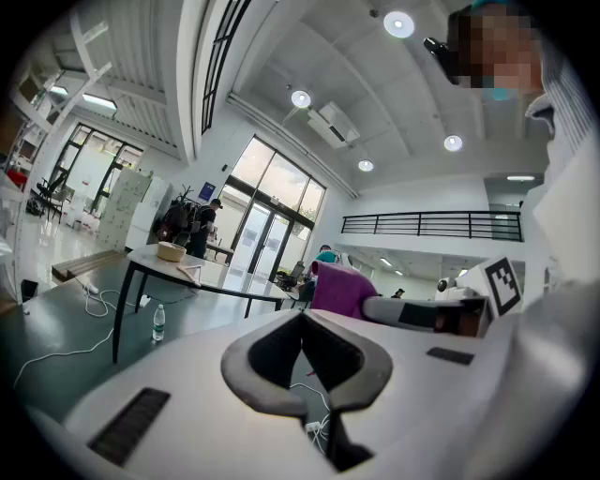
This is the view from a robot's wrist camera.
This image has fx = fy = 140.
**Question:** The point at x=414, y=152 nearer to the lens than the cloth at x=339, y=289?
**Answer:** no

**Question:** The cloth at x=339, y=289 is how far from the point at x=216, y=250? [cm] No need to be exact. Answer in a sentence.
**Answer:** A string stretched from the point at x=216, y=250 to the cloth at x=339, y=289 would measure 329 cm.

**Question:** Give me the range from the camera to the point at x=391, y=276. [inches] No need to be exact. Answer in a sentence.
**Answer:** Measured from the camera, the point at x=391, y=276 is 233 in away.

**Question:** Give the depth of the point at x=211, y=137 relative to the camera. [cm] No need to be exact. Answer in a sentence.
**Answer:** The camera sees the point at x=211, y=137 at a depth of 309 cm.

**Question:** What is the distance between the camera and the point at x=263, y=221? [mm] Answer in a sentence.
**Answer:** The estimated depth of the point at x=263, y=221 from the camera is 4522 mm.

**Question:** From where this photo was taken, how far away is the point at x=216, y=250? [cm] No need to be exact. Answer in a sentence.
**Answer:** The point at x=216, y=250 has a depth from the camera of 286 cm.

